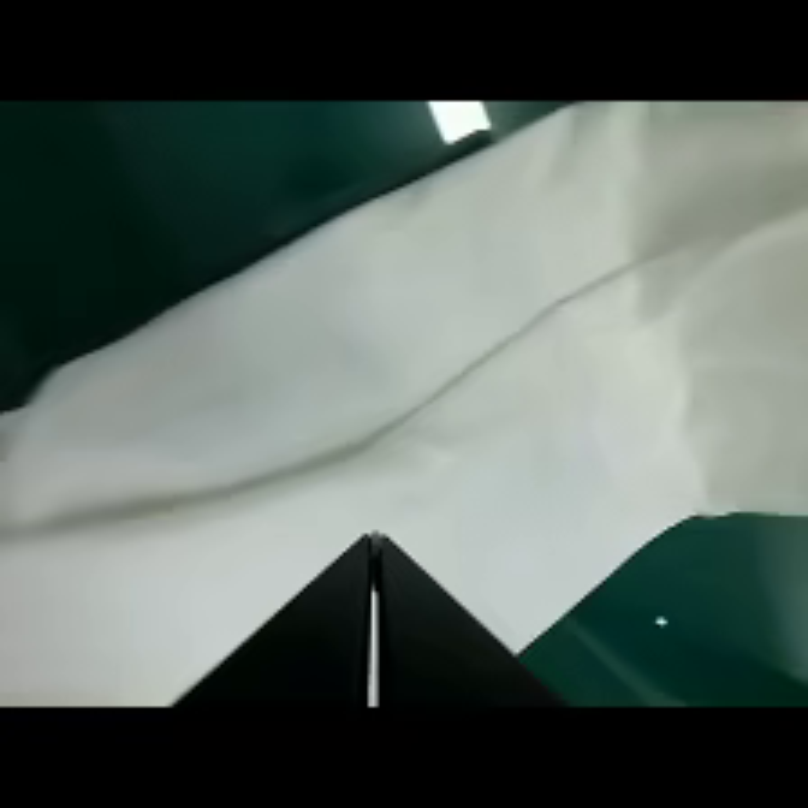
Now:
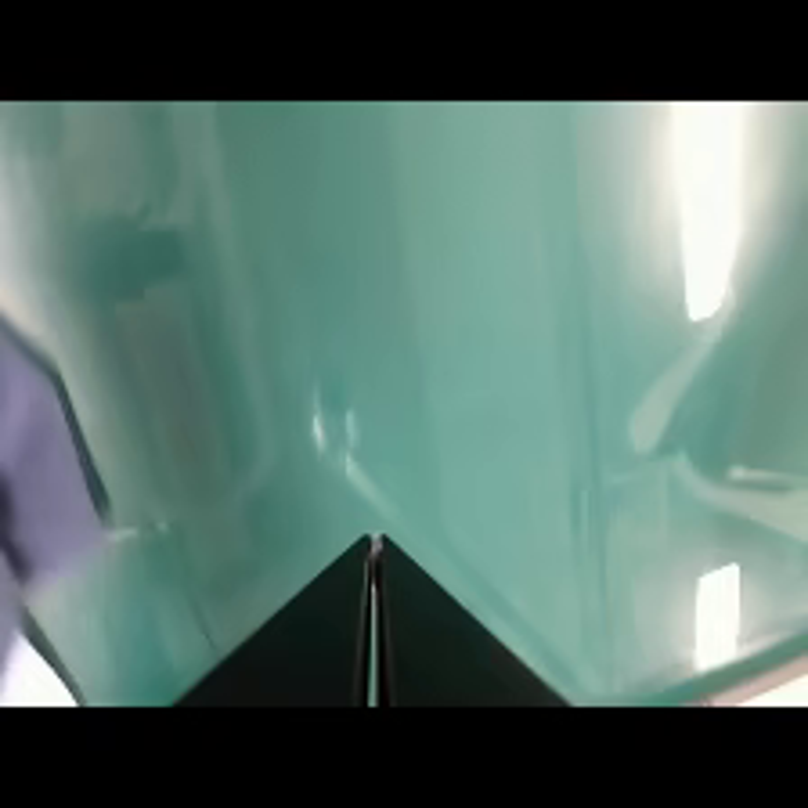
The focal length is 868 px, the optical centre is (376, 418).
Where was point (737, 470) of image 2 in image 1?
out of view
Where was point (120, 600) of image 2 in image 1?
out of view
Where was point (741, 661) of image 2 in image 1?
out of view
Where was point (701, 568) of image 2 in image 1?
out of view
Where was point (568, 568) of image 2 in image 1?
out of view
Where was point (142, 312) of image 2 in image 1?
out of view
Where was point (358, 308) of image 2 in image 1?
out of view
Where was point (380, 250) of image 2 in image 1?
out of view
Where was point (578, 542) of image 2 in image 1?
out of view
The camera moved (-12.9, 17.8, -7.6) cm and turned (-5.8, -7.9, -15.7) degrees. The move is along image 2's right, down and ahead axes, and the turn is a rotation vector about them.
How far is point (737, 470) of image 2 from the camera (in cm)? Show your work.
Match in image 1: out of view, so can't triangulate
Depth by eye: about 48.4 cm
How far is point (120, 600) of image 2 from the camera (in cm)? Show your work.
Match in image 1: out of view, so can't triangulate
Depth by eye: about 38.7 cm
